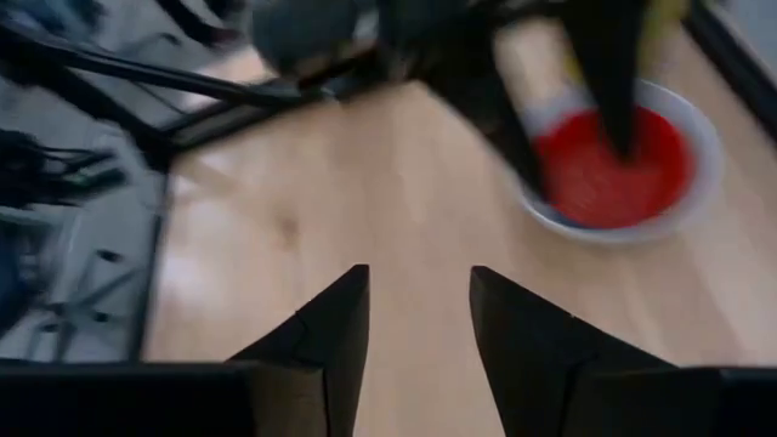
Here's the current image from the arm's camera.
Best lateral move for the gripper to clear the white bowl at pixel (698,146): left.
Horizontal side of the fingertips where the red bowl at pixel (603,171) appears: right
